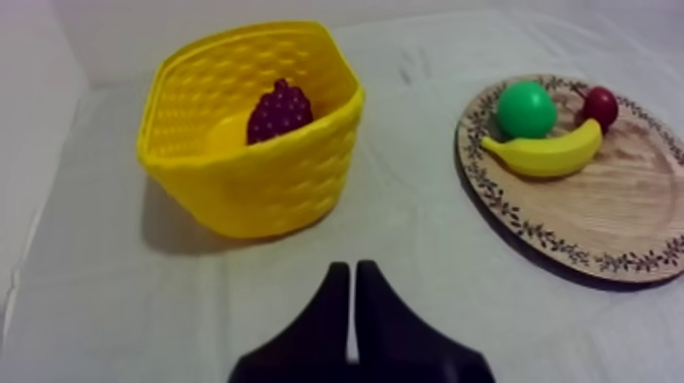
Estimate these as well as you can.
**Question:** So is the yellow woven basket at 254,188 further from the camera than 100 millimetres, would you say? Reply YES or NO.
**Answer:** YES

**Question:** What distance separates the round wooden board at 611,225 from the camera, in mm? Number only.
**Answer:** 316

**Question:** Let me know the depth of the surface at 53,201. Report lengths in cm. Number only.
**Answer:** 42.3

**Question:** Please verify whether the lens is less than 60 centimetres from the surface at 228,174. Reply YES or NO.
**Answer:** YES

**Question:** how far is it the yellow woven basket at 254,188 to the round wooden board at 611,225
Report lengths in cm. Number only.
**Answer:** 32.9

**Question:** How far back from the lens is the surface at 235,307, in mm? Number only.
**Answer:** 308

